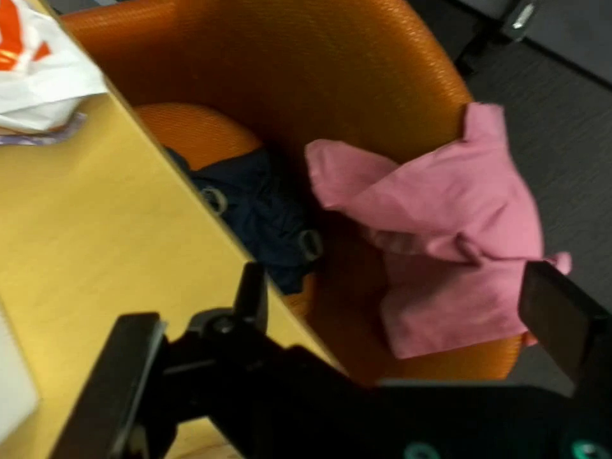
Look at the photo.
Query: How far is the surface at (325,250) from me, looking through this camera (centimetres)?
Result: ~73.7 cm
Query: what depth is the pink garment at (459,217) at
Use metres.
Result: ~0.416 m
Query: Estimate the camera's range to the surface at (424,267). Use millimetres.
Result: ~478 mm
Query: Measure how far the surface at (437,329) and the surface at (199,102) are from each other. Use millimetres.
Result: ~496 mm
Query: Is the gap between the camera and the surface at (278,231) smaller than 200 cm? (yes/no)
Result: yes
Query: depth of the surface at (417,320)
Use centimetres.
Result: ~47.6 cm
